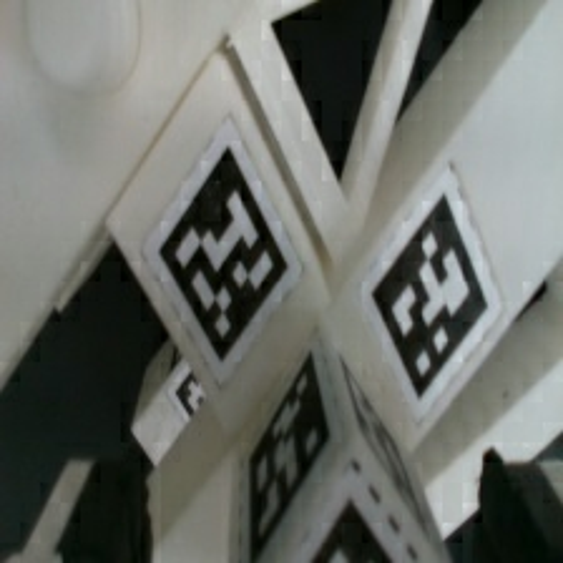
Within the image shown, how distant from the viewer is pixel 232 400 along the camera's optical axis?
84 millimetres

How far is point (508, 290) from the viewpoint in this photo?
8.4cm

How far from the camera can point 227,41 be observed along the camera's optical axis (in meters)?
0.076

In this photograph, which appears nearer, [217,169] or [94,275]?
[217,169]

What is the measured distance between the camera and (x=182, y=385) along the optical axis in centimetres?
15.4

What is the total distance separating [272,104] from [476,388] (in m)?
0.154

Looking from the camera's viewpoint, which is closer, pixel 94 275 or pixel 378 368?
pixel 378 368

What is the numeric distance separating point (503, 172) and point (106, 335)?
174 mm

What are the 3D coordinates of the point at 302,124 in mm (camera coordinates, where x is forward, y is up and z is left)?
(82, 18, -4)

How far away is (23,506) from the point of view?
0.675ft

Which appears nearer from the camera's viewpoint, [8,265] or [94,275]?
[8,265]

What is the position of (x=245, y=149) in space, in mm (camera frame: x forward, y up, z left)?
(75, 14, 8)

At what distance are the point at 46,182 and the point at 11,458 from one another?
0.171m

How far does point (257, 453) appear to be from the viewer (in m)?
0.079

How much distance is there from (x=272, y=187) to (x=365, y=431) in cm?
3.1

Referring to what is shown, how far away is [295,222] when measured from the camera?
0.078 metres

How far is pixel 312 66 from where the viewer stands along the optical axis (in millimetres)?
173

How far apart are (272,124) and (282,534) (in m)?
0.045

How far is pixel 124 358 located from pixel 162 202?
5.31 inches

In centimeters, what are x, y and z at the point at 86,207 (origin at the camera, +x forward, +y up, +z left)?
(7.5, 0.7, 3.7)

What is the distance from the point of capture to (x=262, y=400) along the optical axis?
0.277ft
